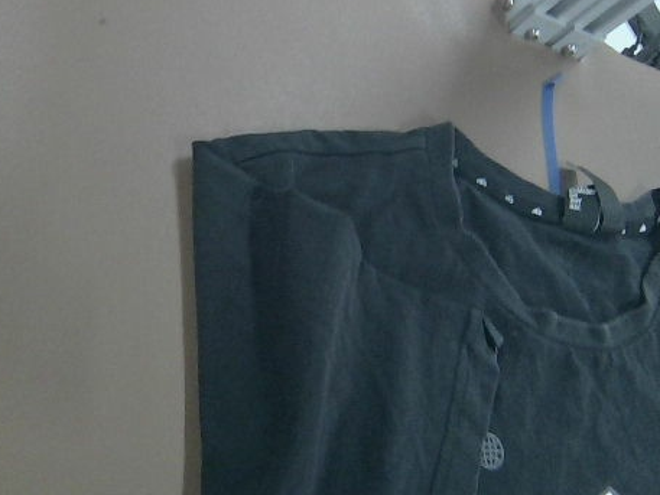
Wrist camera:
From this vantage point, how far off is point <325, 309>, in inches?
11.9 in
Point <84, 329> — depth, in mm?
257 mm
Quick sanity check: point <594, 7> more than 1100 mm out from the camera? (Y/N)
N
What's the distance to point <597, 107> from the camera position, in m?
0.477 m
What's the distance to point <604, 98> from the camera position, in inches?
19.1 in
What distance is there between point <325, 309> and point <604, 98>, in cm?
29.3 cm
